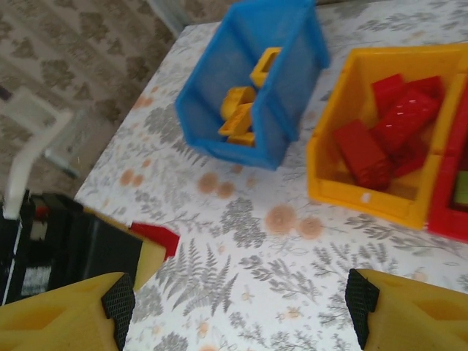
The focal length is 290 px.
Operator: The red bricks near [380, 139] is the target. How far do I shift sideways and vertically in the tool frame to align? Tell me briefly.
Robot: It's 6.2in right and 0.9in down.
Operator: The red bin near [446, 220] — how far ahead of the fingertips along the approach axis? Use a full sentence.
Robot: Along the tool axis, the red bin near [446, 220] sits beyond the tool tip by 5.3in.
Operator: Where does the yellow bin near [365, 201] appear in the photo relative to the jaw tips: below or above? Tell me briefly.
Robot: In the photo, the yellow bin near [365, 201] is above the jaw tips.
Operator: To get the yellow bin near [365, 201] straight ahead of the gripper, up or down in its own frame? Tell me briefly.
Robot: Move the gripper down.
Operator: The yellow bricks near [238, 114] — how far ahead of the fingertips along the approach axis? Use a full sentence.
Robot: Along the tool axis, the yellow bricks near [238, 114] sits beyond the tool tip by 14.6in.
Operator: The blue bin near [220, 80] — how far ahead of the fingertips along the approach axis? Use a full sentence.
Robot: Along the tool axis, the blue bin near [220, 80] sits beyond the tool tip by 16.3in.
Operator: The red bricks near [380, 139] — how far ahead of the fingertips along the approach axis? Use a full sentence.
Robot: Along the tool axis, the red bricks near [380, 139] sits beyond the tool tip by 8.8in.
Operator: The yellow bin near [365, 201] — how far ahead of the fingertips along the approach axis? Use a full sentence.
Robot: Along the tool axis, the yellow bin near [365, 201] sits beyond the tool tip by 7.2in.
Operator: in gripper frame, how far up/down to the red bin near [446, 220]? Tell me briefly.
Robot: Move 2.7in down.
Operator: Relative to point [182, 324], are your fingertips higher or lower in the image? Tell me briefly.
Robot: In the image, the fingertips appear higher than point [182, 324].
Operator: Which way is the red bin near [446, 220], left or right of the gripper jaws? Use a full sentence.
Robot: Horizontally, the red bin near [446, 220] is offset from the gripper to the right.
